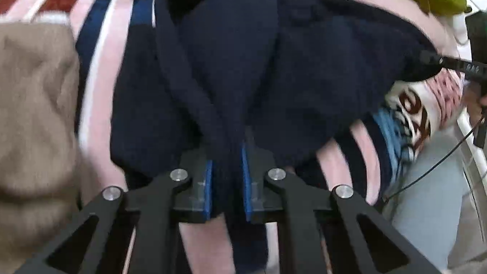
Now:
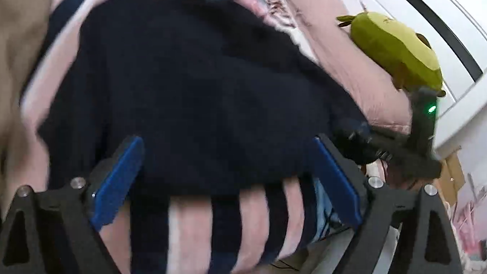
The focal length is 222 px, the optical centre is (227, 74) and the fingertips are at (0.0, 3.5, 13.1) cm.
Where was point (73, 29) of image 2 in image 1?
[105, 47]
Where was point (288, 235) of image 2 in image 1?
[369, 182]
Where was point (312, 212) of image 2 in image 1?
[384, 154]
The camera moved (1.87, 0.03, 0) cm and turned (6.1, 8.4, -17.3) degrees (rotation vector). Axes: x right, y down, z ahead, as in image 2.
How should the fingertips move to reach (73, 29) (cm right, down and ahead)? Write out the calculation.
Match in image 1: (105, 47)
Lens distortion: too large to triangulate
Depth ≈ 21.6 cm
Right of the camera ≈ -18.6 cm
Down from the camera ≈ -5.5 cm
From the fingertips = (right, down, depth) − fingertips = (-18.6, -5.5, 21.6) − (0.0, 3.5, 13.1) = (-18.6, -9.0, 8.5) cm
Would closing now pinch that exact spot? no
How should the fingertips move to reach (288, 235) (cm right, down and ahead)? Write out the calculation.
Match in image 1: (369, 182)
Lens distortion: too large to triangulate
Depth ≈ 19.9 cm
Right of the camera ≈ 7.1 cm
Down from the camera ≈ 18.5 cm
From the fingertips = (right, down, depth) − fingertips = (7.1, 18.5, 19.9) − (0.0, 3.5, 13.1) = (7.1, 15.0, 6.8) cm
Would closing now pinch that exact spot? no
